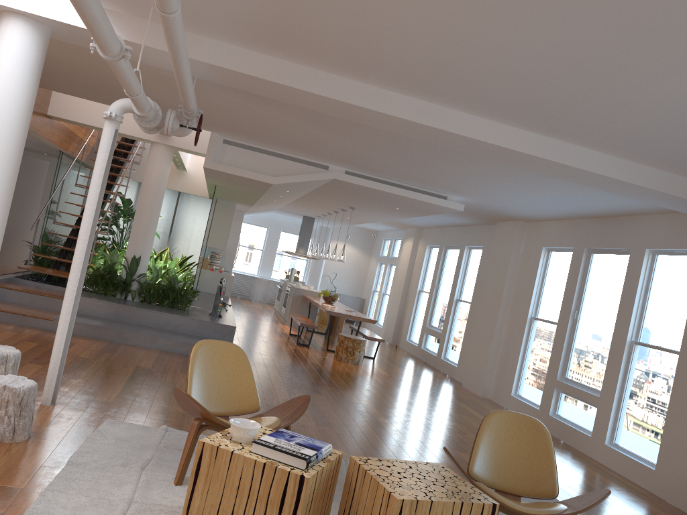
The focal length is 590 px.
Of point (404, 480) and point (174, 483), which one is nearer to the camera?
point (404, 480)

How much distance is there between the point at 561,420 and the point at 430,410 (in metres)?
1.60

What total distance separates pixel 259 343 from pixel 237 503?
677cm

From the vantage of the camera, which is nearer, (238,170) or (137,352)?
(137,352)

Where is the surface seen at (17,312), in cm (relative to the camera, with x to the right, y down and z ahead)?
(-373, 63, 680)

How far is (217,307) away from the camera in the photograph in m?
8.45

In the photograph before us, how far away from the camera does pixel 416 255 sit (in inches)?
532

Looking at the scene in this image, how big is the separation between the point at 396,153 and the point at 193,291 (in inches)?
162

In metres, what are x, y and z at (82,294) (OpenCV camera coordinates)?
(-3.39, 0.48, 7.74)

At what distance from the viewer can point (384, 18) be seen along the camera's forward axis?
3243mm

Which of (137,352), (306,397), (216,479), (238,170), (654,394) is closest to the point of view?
(216,479)

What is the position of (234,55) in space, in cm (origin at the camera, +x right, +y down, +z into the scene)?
(-77, -143, 422)

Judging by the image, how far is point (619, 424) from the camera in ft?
20.6

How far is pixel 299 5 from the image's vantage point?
331 centimetres

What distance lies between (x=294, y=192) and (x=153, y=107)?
499 centimetres

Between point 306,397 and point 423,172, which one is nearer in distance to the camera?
point 306,397

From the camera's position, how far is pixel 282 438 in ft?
9.28

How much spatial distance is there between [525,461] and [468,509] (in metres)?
1.27

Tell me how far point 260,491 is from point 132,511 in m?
0.82

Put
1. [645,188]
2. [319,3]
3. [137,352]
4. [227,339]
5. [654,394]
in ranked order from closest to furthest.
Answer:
1. [319,3]
2. [645,188]
3. [654,394]
4. [137,352]
5. [227,339]

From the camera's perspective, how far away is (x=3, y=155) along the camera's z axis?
4027 millimetres

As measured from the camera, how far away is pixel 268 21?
3.64 metres

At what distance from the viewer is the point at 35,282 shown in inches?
310
